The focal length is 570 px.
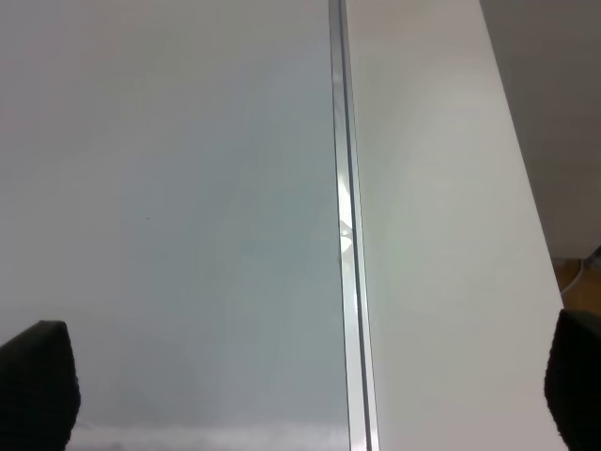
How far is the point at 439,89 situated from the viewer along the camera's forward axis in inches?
21.57

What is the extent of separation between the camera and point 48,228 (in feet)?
1.301

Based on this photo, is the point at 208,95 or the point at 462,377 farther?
the point at 208,95

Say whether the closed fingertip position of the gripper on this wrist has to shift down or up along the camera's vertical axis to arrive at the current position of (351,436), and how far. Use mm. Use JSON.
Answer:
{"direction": "down", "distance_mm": 95}

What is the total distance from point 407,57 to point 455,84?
0.055m

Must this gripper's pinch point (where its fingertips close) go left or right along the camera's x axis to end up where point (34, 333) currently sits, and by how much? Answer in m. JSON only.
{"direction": "left", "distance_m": 0.052}

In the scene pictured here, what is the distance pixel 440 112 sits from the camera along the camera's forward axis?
529mm

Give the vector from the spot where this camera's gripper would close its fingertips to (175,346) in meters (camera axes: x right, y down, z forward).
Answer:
(-0.082, 0.045, 0.239)

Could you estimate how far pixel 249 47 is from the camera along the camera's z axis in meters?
0.548

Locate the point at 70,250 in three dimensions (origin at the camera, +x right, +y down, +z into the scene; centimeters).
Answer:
(-15.6, 1.6, 38.9)

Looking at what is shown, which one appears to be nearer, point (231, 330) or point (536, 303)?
point (231, 330)

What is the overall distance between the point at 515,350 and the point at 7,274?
339 mm

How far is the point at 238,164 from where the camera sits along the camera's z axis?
1.499 ft

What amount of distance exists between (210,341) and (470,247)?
20.9 centimetres

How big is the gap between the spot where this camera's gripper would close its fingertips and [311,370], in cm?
25.0

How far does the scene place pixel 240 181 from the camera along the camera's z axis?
0.447m

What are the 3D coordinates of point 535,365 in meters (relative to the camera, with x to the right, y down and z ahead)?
(0.157, 0.094, 0.388)

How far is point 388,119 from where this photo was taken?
0.512m

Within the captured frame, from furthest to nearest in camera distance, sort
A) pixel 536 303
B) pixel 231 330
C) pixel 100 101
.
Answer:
1. pixel 100 101
2. pixel 536 303
3. pixel 231 330

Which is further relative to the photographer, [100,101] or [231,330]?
[100,101]

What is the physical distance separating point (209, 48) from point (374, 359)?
33.1 cm

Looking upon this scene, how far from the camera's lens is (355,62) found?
554 mm

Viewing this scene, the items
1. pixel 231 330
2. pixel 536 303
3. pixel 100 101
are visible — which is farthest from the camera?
pixel 100 101

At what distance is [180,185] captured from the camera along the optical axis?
436mm

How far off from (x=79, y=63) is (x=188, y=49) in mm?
96

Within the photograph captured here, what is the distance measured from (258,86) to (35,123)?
0.187m

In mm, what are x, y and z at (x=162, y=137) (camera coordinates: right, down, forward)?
(-113, -71, 463)
